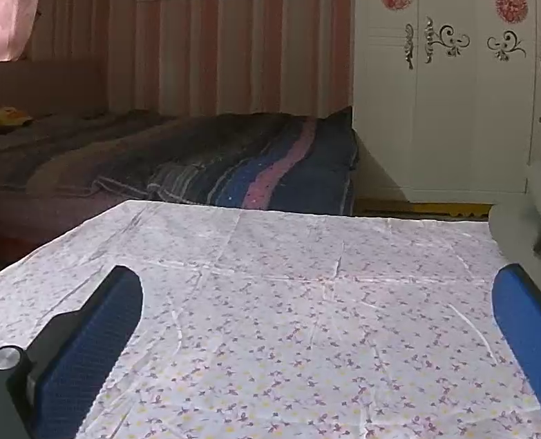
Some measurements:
How far is the bed at x=148, y=165 to the white wardrobe at x=452, y=54?
1. 1.15 meters
2. 1.94 meters
3. 0.69 meters
4. 3.25 meters
Answer: 2
Please identify which of the surface at x=280, y=414 and the white wardrobe at x=452, y=54 is nearest the camera.
1. the surface at x=280, y=414
2. the white wardrobe at x=452, y=54
Answer: 1
If you measured from the camera, would the bed at x=148, y=165 or the surface at x=426, y=103 be closer?
1. the surface at x=426, y=103
2. the bed at x=148, y=165
Answer: 2
Can you tell how far the surface at x=90, y=185 is from the camera?
1. 0.54 meters
2. 0.91 meters
3. 1.55 meters
4. 0.32 meters
Answer: 3
Based on this photo, what's the distance between the surface at x=426, y=103 and the surface at x=293, y=408?
1. 5.03 meters
2. 2.57 meters
Answer: 2
Which is closer to where the photo was taken from, the surface at x=289, y=317 or the surface at x=262, y=117?
1. the surface at x=262, y=117
2. the surface at x=289, y=317
Answer: 2
depth from camera for the surface at x=462, y=121
1. 2.46 meters
2. 1.64 meters
3. 1.09 meters
Answer: 1
